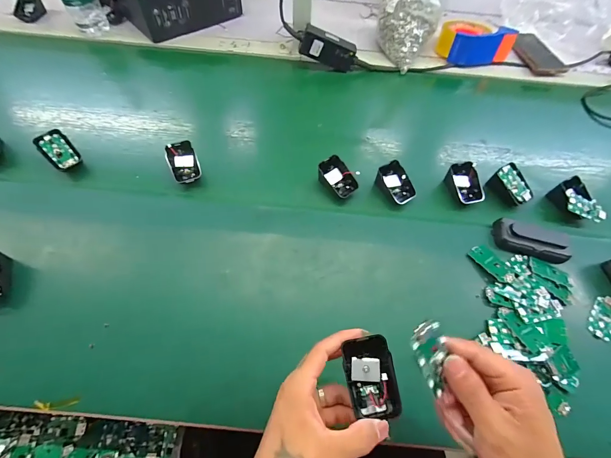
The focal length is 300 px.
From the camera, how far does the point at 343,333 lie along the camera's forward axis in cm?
28.2

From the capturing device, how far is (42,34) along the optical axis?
0.680 meters

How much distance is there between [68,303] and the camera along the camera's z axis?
1.285 ft

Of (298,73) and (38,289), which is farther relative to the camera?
(298,73)

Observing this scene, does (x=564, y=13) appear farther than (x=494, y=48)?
Yes

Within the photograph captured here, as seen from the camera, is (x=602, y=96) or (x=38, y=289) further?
(x=602, y=96)

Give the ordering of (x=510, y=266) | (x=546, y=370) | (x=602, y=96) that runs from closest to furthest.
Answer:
(x=546, y=370)
(x=510, y=266)
(x=602, y=96)

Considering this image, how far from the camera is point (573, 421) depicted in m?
0.523

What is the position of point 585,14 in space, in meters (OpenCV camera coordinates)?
(0.712, -0.545, 0.770)

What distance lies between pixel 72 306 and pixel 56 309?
0.060 ft

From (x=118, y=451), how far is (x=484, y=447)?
448 millimetres

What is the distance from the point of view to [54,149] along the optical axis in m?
0.486

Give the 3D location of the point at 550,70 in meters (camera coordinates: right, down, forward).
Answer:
(0.558, -0.361, 0.690)

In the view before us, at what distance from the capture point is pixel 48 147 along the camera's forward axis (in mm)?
483

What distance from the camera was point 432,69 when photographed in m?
0.675

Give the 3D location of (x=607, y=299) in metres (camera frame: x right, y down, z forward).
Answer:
(0.433, 0.102, 0.435)

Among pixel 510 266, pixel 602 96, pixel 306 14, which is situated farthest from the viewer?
pixel 602 96

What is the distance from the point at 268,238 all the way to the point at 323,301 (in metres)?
0.122

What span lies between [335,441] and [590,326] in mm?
415

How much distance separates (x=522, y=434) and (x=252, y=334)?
0.296 meters

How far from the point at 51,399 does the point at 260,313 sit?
0.817 ft

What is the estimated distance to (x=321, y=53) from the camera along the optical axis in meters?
0.635

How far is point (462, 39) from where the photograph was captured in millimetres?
677
